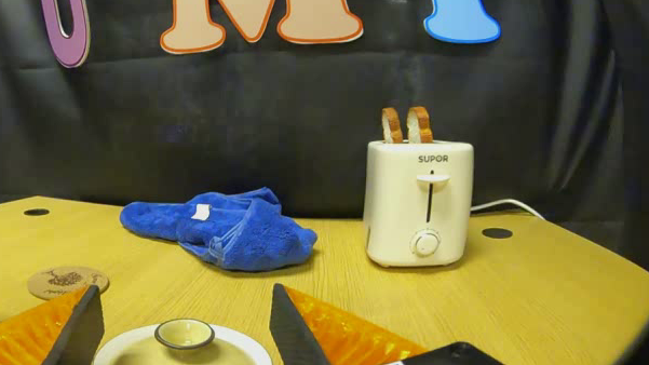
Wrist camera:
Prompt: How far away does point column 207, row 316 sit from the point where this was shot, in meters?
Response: It's 0.303 meters away.

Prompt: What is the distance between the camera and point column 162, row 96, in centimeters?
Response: Close to 59.0 centimeters.

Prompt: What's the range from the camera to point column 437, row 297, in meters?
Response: It's about 0.367 meters away.

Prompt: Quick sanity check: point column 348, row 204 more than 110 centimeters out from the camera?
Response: no

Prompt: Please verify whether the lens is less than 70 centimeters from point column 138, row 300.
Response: yes

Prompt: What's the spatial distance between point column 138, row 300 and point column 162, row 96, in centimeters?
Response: Around 45.7 centimeters.

